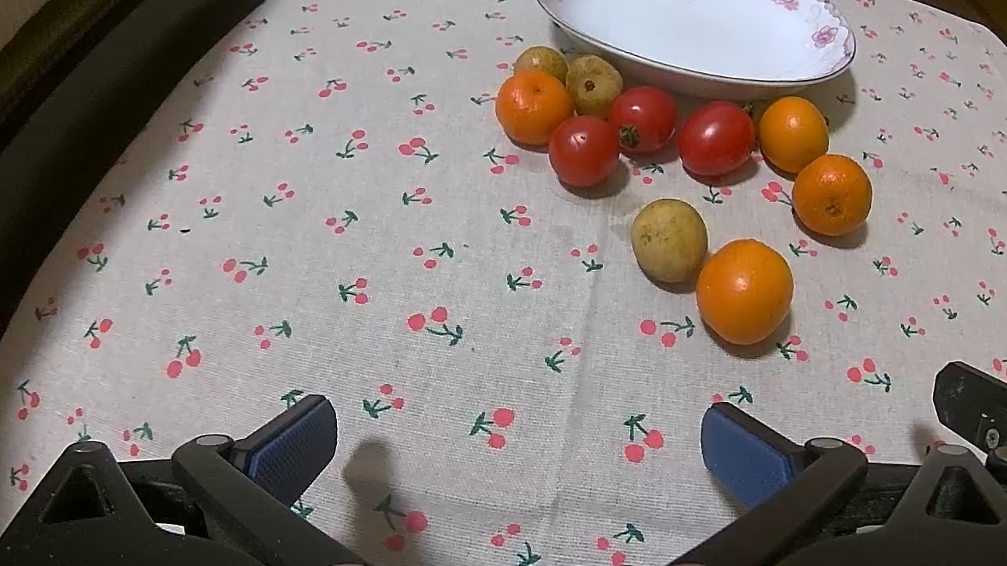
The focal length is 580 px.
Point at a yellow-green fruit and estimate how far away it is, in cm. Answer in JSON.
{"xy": [669, 241], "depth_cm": 19.4}
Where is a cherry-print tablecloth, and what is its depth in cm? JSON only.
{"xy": [370, 233], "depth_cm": 21.8}
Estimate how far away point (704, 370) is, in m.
0.187
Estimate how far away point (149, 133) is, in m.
0.251
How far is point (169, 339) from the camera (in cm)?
18.5
